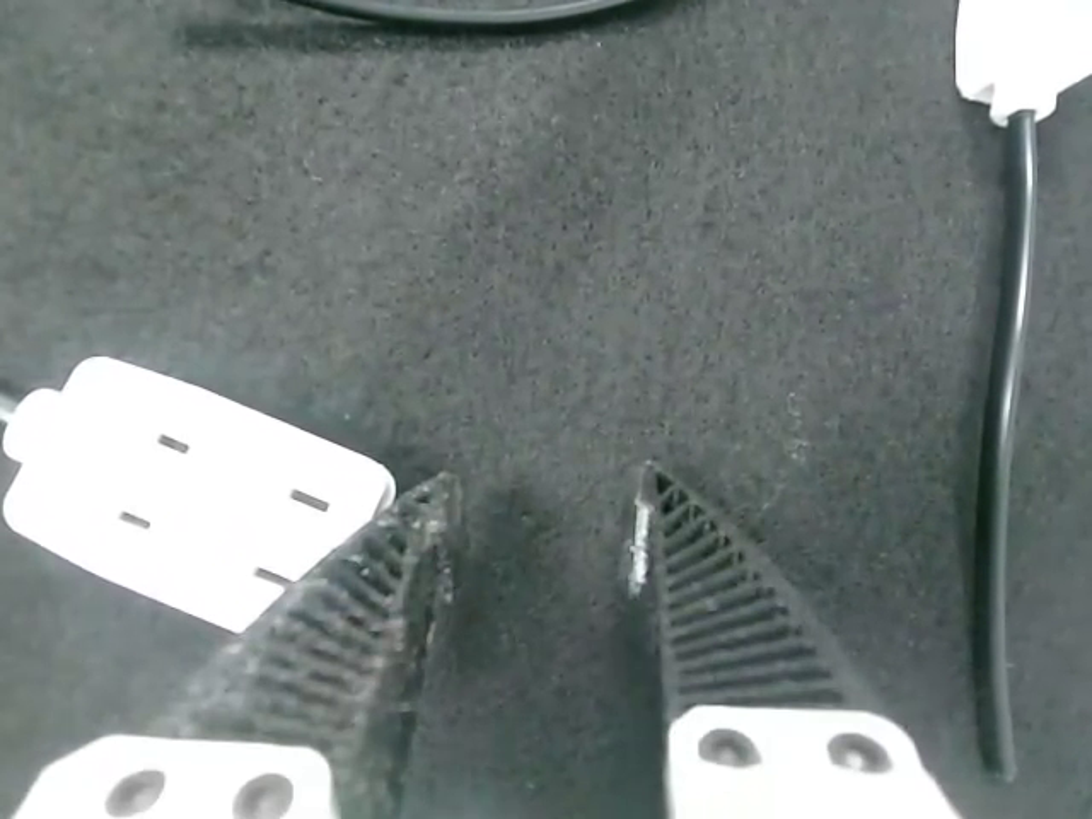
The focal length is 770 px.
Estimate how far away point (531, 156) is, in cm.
14.7
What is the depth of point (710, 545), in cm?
11.2
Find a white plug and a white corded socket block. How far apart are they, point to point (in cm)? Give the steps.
White plug: at (1021, 50), depth: about 15.2 cm
White corded socket block: at (173, 490), depth: about 11.6 cm
Difference across the image: about 17.0 cm
Depth difference = 15.2 - 11.6 = 3.6 cm
Total distance = sqrt(difference across the image^2 + depth difference^2) = sqrt(17.0^2 + 3.6^2) = 17.4 cm
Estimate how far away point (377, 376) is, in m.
0.14
